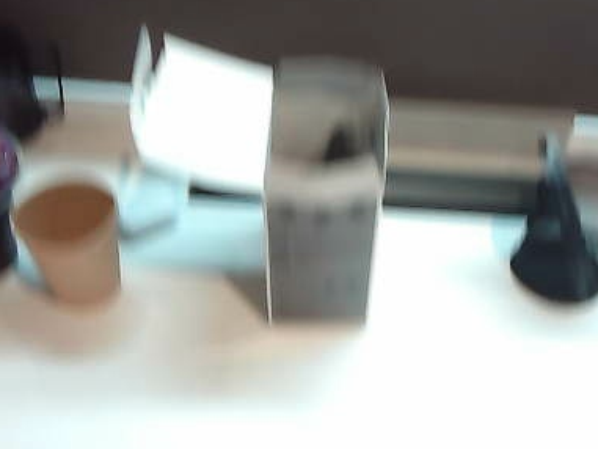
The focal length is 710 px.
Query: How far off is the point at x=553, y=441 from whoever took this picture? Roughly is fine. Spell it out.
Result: Five hundred fourteen millimetres
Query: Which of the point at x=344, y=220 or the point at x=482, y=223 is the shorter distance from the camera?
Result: The point at x=344, y=220
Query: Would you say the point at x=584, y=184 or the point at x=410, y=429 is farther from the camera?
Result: The point at x=584, y=184
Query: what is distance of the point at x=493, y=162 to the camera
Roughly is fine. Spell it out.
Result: Seven hundred seventeen millimetres
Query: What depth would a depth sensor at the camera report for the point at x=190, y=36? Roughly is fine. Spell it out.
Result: Six hundred seventy-three millimetres
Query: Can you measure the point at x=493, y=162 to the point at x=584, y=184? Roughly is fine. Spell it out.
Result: Ninety-one millimetres
